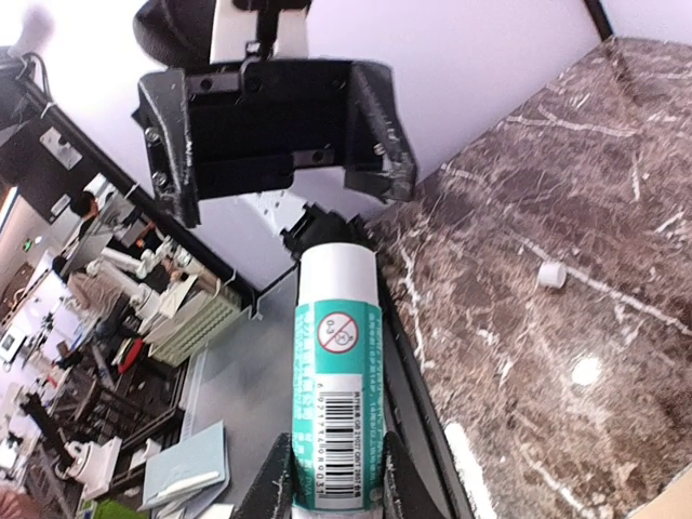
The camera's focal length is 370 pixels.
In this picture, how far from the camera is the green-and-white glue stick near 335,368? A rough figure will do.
Close to 8 centimeters.

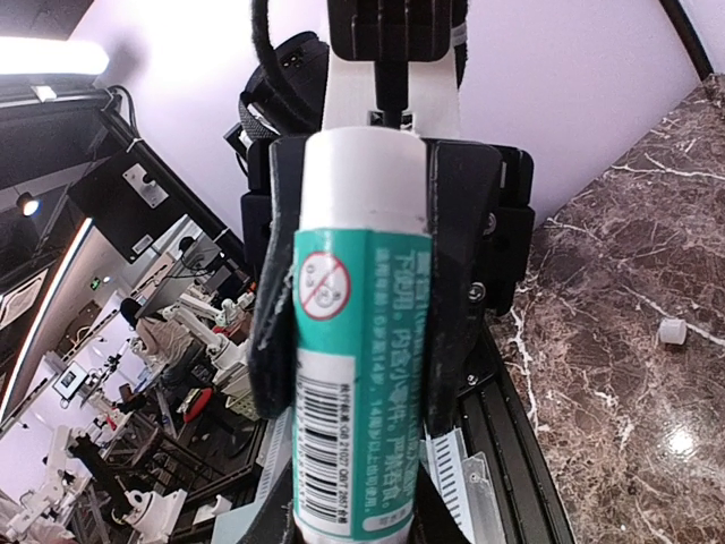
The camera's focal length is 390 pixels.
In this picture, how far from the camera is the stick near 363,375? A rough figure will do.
Close to 6 centimeters.

